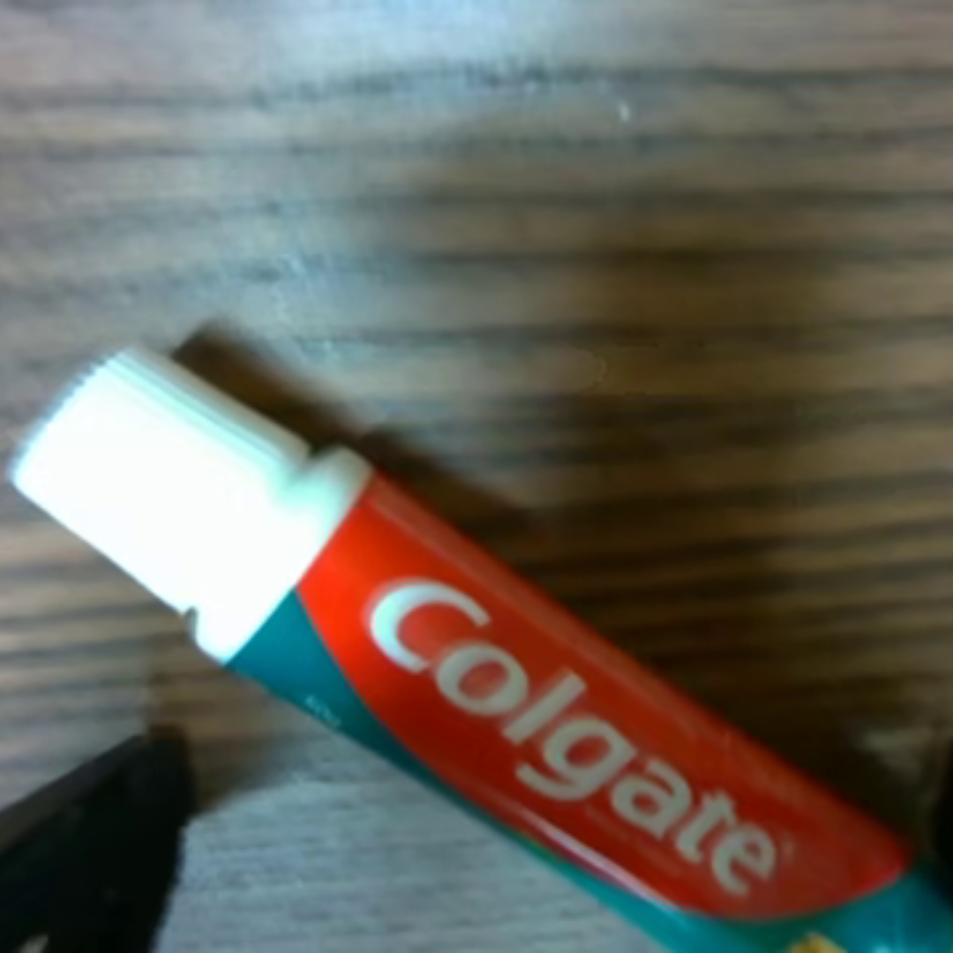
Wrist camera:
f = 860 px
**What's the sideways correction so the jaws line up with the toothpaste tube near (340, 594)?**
left 0.7 in

